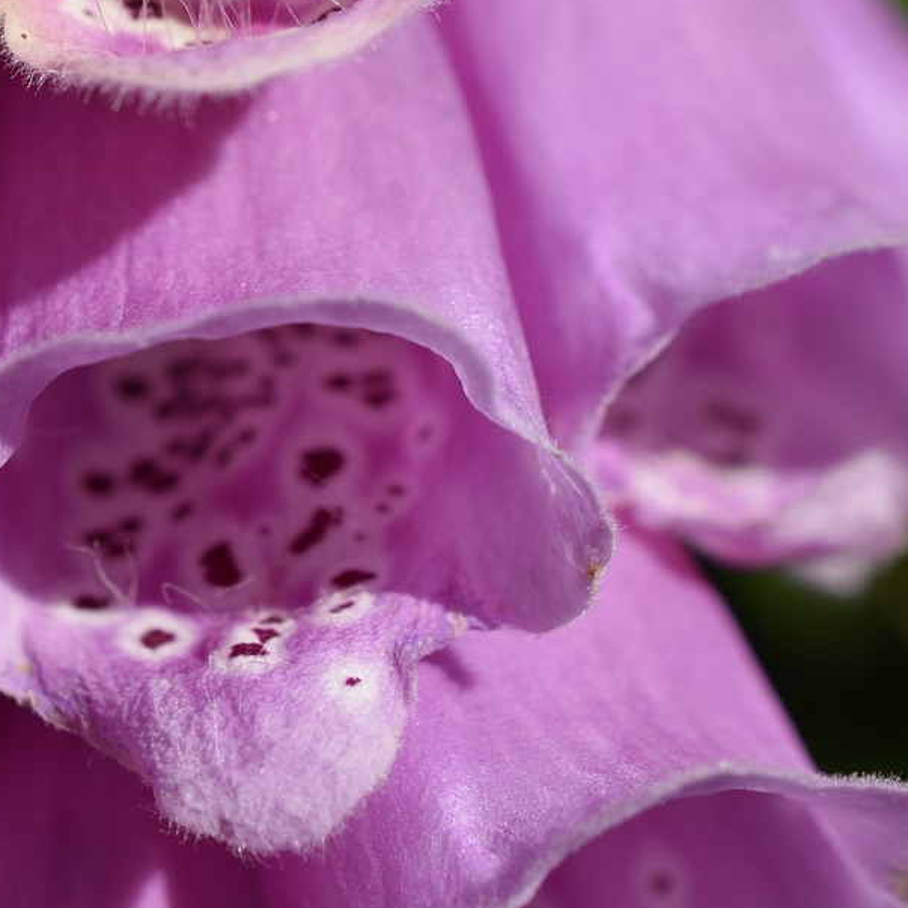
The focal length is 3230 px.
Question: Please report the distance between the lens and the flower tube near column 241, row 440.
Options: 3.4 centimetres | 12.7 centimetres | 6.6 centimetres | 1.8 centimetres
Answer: 12.7 centimetres

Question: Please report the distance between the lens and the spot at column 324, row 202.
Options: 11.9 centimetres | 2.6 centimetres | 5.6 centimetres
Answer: 11.9 centimetres

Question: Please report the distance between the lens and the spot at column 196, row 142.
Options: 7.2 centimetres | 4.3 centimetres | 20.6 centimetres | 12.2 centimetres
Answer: 12.2 centimetres

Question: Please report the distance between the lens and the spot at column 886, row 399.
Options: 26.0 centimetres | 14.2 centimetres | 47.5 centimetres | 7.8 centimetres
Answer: 14.2 centimetres

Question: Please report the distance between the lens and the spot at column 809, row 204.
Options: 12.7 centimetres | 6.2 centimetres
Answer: 12.7 centimetres

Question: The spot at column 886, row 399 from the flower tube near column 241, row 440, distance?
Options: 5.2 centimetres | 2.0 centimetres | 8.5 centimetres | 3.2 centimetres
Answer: 3.2 centimetres

